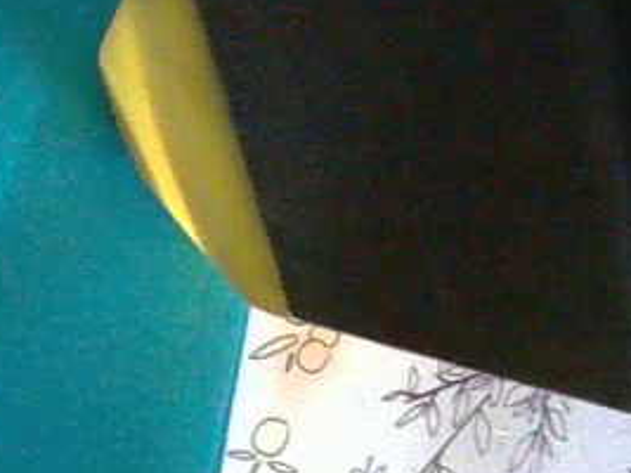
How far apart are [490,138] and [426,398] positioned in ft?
0.272

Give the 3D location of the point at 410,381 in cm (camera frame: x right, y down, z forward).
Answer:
(1.5, 2.2, 14.3)

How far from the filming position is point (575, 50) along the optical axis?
6.3cm

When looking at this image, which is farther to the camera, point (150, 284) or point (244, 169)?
point (150, 284)

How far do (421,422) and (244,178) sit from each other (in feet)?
0.242

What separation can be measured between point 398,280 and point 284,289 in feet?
0.040

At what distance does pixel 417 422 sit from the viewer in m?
0.144

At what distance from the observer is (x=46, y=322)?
111 mm

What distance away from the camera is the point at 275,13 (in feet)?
0.241

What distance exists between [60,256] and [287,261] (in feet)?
0.127

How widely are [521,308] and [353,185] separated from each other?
1.7 cm

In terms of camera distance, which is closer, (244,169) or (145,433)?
(244,169)

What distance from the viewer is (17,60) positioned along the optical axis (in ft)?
0.352

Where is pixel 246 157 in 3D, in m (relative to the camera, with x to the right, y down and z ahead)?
(-0.006, -0.007, 0.082)

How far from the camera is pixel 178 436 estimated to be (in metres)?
0.122

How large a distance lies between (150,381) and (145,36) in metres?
0.052

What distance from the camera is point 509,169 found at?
69 mm

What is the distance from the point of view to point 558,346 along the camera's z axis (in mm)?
74

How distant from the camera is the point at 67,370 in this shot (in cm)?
11.3

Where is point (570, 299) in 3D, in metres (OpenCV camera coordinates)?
(0.020, 0.005, 0.072)
